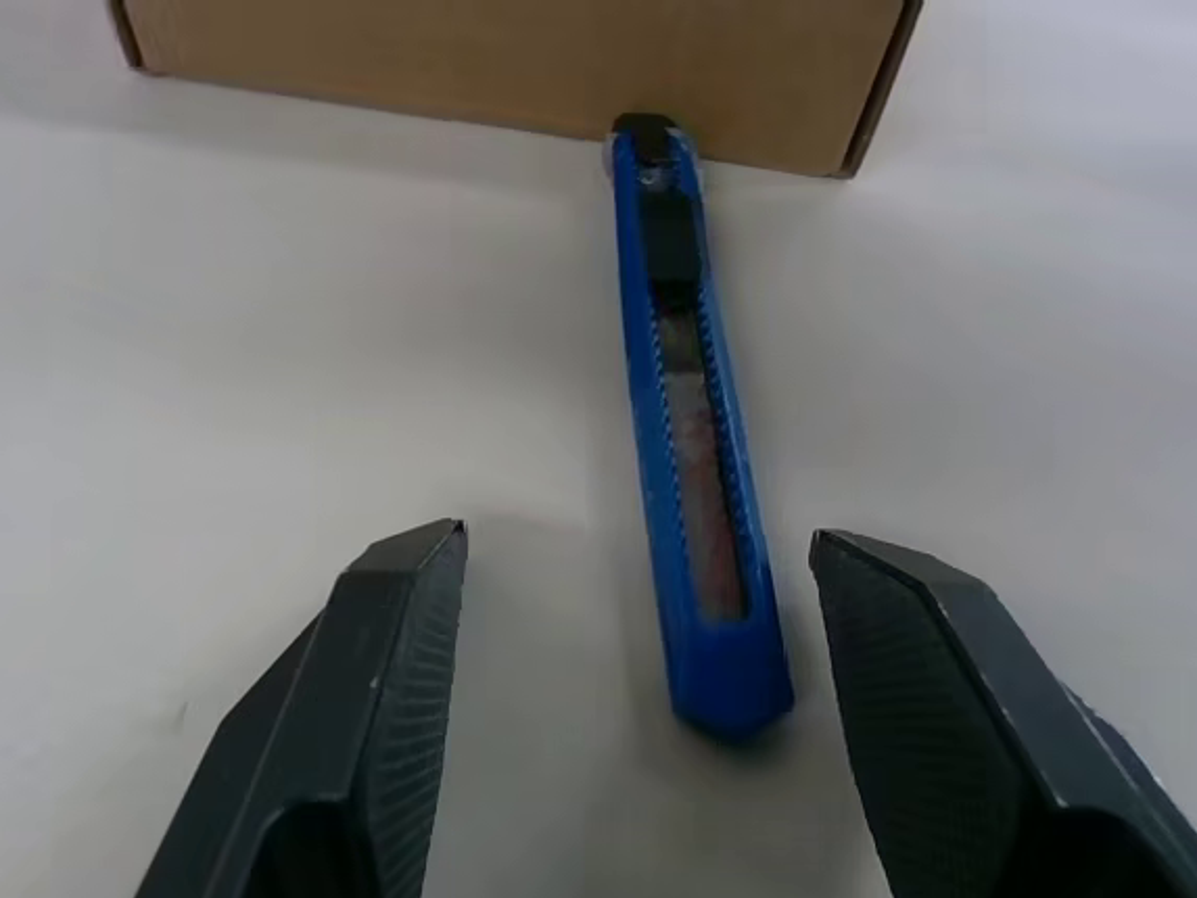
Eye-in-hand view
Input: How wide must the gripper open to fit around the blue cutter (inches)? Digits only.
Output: 0.6
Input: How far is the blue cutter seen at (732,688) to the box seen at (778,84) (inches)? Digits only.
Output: 4.5
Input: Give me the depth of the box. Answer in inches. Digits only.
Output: 6.0
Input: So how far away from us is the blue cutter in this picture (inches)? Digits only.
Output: 3.8
